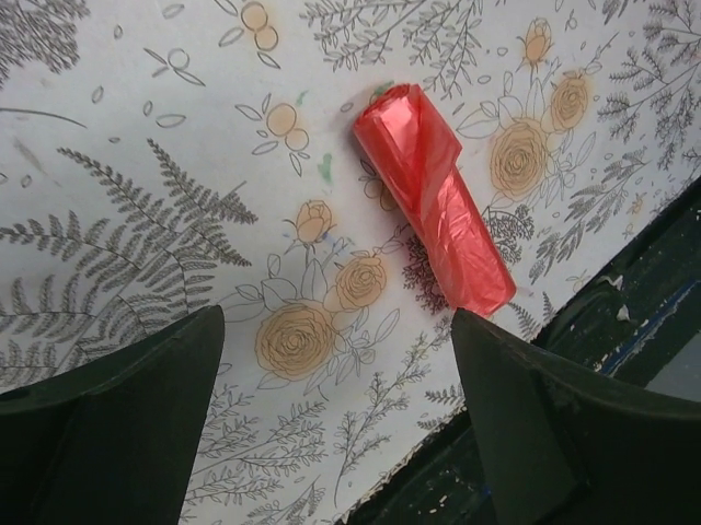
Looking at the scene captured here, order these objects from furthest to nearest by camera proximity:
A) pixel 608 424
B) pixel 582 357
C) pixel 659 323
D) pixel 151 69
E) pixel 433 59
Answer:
1. pixel 659 323
2. pixel 582 357
3. pixel 433 59
4. pixel 151 69
5. pixel 608 424

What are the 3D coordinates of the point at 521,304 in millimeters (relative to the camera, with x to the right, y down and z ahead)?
(109, 23, 259)

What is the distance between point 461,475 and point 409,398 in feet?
0.308

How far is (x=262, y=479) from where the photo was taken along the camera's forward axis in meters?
0.220

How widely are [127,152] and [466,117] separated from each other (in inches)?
5.81

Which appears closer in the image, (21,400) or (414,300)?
(21,400)

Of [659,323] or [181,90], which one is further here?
[659,323]

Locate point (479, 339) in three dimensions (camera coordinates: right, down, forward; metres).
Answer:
(0.040, 0.021, 0.123)

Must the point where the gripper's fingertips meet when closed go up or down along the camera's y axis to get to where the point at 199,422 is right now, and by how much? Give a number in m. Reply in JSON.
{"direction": "down", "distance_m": 0.029}

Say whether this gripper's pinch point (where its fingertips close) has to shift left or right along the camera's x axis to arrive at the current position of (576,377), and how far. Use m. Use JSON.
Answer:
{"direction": "right", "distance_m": 0.049}

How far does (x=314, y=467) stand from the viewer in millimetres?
232

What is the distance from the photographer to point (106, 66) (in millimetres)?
141

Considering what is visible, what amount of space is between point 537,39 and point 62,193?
8.54 inches

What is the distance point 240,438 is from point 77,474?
0.146 m

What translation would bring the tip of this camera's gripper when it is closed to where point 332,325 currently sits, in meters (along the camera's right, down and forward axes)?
(-0.003, 0.010, 0.059)

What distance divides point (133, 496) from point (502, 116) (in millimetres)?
212

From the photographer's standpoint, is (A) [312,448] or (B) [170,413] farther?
(A) [312,448]

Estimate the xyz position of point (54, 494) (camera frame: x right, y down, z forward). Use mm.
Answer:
(-45, 36, 66)

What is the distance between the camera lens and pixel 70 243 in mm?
152

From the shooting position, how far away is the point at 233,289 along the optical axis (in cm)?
18.2

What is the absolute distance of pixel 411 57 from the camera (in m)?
0.183

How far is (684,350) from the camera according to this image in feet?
1.177

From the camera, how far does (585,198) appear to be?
253 mm

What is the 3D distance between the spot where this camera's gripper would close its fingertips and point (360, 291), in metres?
0.061

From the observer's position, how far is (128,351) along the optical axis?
0.101m

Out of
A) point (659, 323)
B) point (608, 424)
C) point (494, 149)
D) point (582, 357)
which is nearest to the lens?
point (608, 424)

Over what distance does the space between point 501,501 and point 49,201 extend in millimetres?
167
